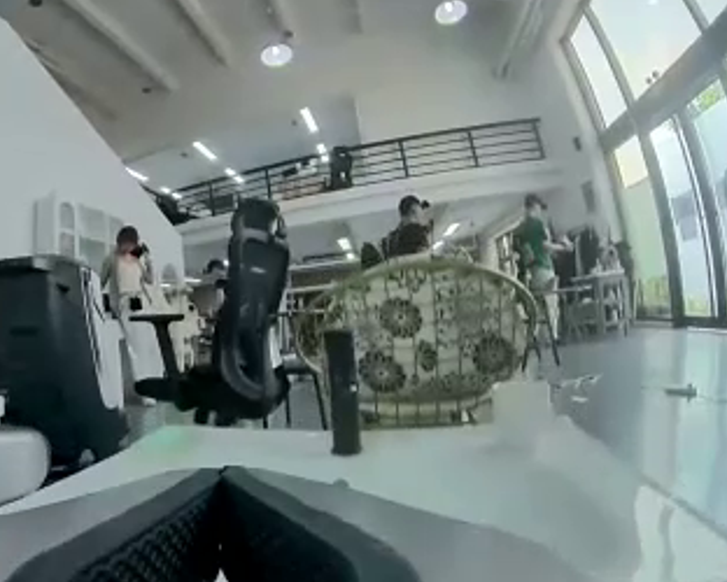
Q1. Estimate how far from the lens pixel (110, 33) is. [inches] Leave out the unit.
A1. 154.4

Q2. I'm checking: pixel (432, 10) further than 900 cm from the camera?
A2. no

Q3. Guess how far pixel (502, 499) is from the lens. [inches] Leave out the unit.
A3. 14.2

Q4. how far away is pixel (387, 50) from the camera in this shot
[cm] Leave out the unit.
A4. 561.5

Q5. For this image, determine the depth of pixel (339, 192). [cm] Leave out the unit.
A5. 589.8

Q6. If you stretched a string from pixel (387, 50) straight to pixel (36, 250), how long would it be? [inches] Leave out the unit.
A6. 240.8

